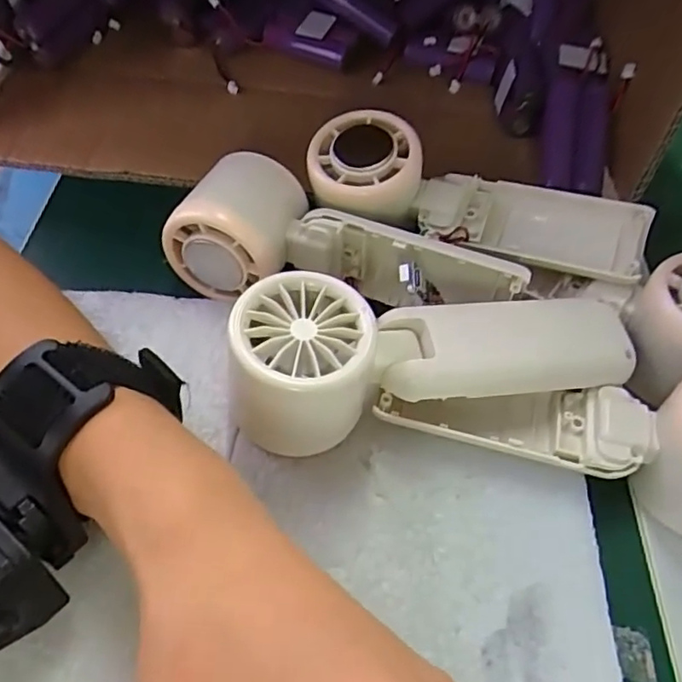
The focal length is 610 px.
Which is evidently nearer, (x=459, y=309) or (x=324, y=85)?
(x=459, y=309)

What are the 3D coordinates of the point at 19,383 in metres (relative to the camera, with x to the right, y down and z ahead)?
(-0.102, 0.013, 0.193)

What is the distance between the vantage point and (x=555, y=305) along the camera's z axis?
26.6 cm

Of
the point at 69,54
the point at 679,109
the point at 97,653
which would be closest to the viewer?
the point at 97,653

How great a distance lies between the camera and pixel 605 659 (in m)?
0.211

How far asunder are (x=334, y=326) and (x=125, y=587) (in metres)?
0.119

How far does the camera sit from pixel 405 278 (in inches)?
10.72

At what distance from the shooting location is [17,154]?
0.353 metres

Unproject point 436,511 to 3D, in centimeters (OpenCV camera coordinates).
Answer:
(3.8, 6.7, 23.9)

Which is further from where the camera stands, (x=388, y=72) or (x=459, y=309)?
(x=388, y=72)

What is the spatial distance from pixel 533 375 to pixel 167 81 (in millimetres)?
319

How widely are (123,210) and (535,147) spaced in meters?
0.266

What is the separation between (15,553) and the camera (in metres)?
0.177

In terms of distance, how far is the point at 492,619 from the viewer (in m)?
0.218

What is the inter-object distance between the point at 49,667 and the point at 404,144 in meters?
0.263

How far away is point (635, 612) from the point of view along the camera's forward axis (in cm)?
23.0

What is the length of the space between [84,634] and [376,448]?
12.5 cm

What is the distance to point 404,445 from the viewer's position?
0.254 meters

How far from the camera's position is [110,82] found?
1.337ft

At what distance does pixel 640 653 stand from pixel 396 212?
21.4cm

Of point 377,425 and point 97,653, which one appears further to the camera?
point 377,425

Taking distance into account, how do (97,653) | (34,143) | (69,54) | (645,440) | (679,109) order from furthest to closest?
(69,54) → (34,143) → (679,109) → (645,440) → (97,653)

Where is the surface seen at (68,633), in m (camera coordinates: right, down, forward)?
(-0.092, 0.099, 0.205)
